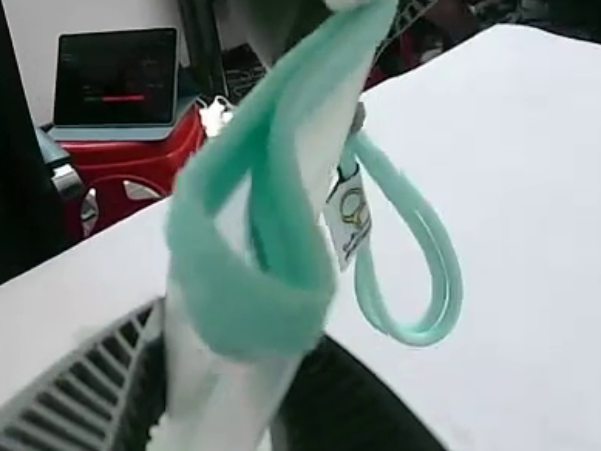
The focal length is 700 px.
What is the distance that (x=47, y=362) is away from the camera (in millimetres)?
362

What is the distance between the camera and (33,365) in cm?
36.2

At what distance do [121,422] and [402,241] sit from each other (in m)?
0.34

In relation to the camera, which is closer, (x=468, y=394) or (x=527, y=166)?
(x=468, y=394)

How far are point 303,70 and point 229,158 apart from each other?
18 mm

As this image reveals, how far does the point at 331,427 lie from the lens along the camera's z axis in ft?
0.32

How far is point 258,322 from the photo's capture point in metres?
0.10

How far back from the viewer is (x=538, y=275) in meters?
0.39

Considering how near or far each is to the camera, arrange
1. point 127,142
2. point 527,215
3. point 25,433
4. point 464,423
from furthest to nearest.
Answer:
1. point 127,142
2. point 527,215
3. point 464,423
4. point 25,433

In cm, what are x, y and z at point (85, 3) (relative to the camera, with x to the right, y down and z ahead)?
(-68.8, -71.2, 215.2)

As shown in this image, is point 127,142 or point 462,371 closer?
point 462,371

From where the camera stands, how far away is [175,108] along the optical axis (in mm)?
1356

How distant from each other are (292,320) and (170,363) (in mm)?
27

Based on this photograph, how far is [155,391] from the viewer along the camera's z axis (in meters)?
0.11

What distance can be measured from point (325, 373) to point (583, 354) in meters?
0.27

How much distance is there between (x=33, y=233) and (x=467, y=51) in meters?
0.48

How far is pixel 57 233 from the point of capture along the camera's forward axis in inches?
29.68

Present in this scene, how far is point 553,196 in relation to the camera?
44.8 centimetres

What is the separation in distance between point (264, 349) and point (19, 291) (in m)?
0.35

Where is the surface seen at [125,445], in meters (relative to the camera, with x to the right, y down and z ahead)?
(-0.023, 0.029, 0.094)

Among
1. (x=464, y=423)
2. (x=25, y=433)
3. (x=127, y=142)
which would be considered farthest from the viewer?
(x=127, y=142)

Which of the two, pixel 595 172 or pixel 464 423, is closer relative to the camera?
pixel 464 423

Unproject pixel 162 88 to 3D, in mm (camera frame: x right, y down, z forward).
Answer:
(-270, -269, 1343)
